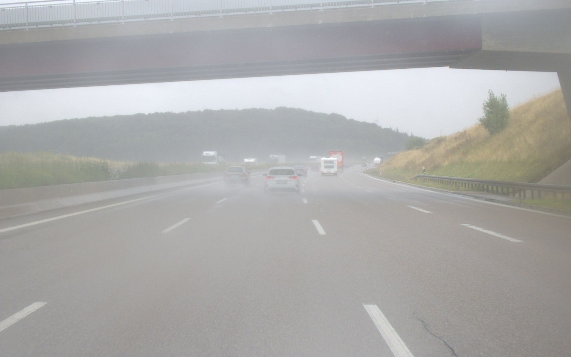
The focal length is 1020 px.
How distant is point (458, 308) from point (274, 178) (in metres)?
38.5

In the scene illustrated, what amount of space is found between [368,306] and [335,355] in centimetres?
303

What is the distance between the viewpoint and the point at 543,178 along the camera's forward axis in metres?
56.7

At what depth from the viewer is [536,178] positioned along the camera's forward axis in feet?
187

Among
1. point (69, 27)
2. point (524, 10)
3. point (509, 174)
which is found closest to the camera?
point (524, 10)

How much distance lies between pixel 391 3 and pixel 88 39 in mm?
13693

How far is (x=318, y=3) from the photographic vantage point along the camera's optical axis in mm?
44884

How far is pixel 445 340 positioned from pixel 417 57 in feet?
133

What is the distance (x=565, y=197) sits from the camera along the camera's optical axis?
136 ft

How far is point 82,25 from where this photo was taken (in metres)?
46.2

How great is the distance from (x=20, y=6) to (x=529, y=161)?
34364 mm

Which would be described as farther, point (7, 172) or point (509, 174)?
point (509, 174)

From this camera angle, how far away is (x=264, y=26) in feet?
148

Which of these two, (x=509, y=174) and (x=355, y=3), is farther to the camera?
(x=509, y=174)

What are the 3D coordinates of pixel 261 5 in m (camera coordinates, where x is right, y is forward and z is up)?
(-0.98, 45.22, 7.45)

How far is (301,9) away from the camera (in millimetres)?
45253

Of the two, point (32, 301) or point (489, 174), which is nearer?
point (32, 301)

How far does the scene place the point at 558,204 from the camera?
125 feet

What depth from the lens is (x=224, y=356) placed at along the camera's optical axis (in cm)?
792

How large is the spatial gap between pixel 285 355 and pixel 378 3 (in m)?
37.6

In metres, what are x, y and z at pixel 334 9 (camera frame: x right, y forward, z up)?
(2.25, 44.84, 7.23)

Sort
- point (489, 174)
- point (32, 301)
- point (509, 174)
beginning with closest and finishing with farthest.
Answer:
point (32, 301), point (509, 174), point (489, 174)

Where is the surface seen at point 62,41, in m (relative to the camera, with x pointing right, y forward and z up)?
(-10.29, 47.47, 6.16)
